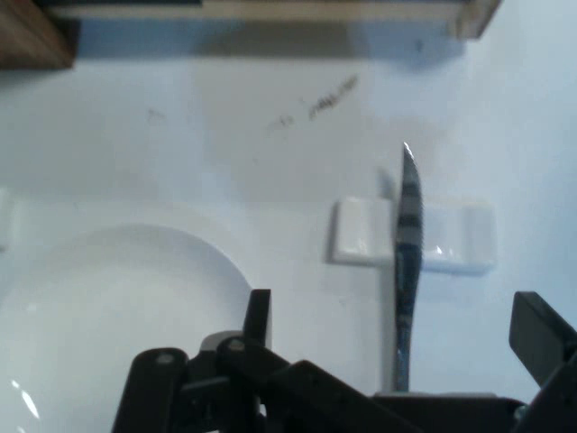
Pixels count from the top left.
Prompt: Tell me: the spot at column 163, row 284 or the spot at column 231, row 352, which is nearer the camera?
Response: spot at column 231, row 352

